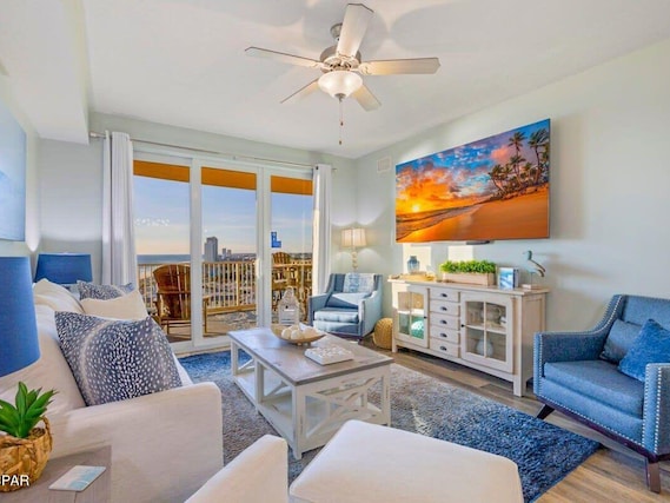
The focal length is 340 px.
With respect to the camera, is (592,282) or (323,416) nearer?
(323,416)

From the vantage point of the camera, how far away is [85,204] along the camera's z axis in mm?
3308

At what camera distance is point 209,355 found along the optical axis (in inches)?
147

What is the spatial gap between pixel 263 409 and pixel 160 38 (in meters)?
2.56

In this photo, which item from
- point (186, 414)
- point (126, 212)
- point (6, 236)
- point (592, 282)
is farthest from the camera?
point (126, 212)

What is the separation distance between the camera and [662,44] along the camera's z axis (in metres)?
2.40

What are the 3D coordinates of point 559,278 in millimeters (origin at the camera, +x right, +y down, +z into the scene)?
(1861, 226, 2917)

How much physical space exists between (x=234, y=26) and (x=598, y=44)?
2428 millimetres

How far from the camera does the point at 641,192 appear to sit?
98.4 inches

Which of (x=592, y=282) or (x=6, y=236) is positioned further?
(x=592, y=282)

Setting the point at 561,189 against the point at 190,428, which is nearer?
the point at 190,428

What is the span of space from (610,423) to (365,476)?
159 cm

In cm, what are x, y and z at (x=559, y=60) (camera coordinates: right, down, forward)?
(165, -141, 258)

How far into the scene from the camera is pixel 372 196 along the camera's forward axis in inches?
193

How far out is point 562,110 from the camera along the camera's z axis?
2.89 m

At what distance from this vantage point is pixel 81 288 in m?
2.36

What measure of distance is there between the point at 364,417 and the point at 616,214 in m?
2.35

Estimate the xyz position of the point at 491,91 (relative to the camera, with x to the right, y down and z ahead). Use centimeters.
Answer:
(136, -140, 304)

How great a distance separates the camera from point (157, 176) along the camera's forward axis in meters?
3.78

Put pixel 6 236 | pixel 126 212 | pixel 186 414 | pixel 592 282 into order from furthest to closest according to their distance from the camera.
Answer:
pixel 126 212 → pixel 592 282 → pixel 6 236 → pixel 186 414

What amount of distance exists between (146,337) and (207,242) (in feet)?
9.92

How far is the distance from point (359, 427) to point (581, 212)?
2.54 metres

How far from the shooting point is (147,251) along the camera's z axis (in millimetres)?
3729
